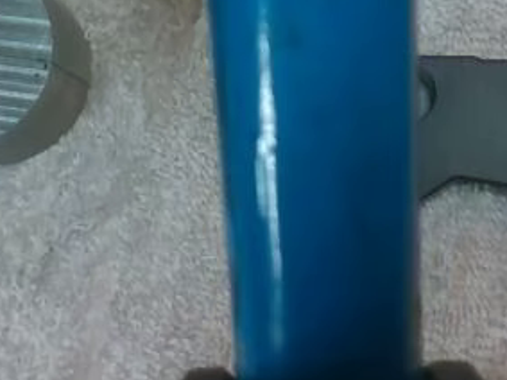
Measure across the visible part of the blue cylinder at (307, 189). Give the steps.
Real size ≈ 1.5 cm
Edges: (225, 191), (415, 188)
Size in pixels = sqrt((415 - 225)^2 + (191 - 188)^2) = 190 px
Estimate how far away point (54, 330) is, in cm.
27.7
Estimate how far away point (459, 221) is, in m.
0.269
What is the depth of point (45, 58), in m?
0.260
